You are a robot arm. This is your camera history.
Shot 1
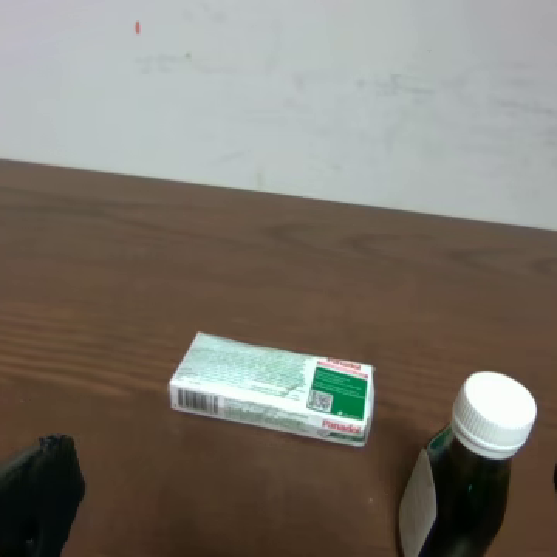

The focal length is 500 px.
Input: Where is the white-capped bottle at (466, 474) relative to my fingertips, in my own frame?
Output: 2.6 inches right, 3.6 inches down and 3.1 inches forward to reach the white-capped bottle at (466, 474).
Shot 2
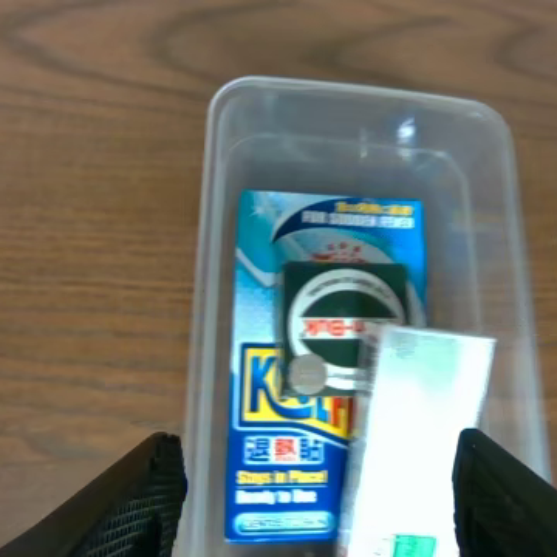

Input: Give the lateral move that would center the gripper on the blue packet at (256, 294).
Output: Maybe 1.0 inches left.
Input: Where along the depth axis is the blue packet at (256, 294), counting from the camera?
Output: It's about 9.8 inches away.
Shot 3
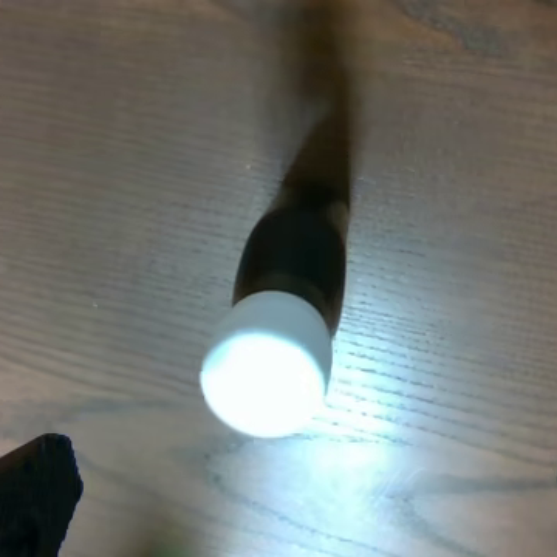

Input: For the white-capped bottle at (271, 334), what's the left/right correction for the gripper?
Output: I'd say 0.3 inches left.
